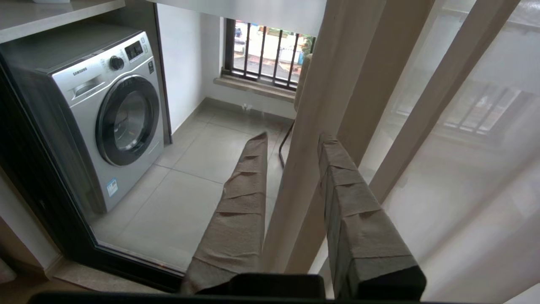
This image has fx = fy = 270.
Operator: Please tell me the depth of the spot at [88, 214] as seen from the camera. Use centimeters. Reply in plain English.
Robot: From the lens, the spot at [88, 214] is about 132.8 cm away.
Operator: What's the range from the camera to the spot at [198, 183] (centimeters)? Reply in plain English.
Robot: The range from the camera to the spot at [198, 183] is 171.7 cm.
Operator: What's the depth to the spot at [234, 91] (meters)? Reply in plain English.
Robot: The spot at [234, 91] lies at roughly 2.265 m from the camera.
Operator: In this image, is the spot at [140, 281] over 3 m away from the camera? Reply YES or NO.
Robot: NO
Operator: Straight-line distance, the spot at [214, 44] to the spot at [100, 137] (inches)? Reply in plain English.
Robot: Straight-line distance, the spot at [214, 44] to the spot at [100, 137]: 46.8 in.
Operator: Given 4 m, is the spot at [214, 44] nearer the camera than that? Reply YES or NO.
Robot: YES
